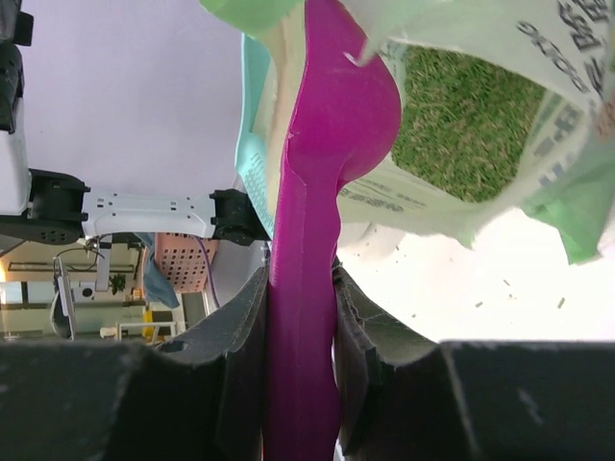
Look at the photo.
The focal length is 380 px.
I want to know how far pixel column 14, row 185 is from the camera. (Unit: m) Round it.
0.45
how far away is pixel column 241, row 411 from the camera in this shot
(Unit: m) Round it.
0.07
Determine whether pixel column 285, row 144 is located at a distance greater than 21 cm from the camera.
No.
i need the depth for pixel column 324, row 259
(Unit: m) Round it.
0.12
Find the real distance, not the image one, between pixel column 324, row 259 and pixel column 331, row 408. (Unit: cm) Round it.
4
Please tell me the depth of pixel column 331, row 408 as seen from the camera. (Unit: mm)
103
